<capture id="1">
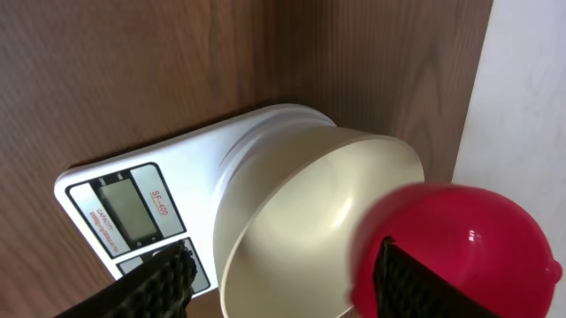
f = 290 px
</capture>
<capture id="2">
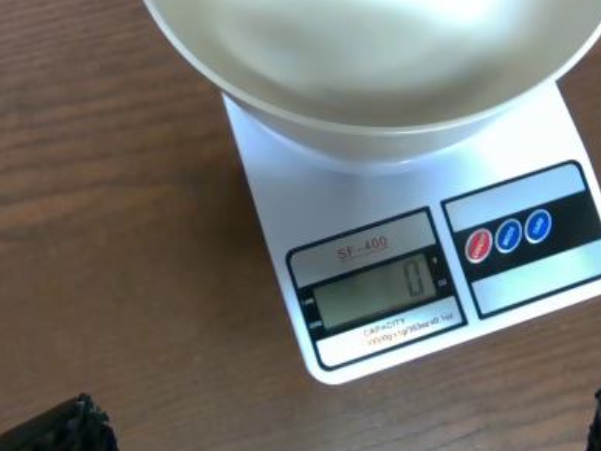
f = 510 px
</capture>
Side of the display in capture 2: right.
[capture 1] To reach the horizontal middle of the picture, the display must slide right.
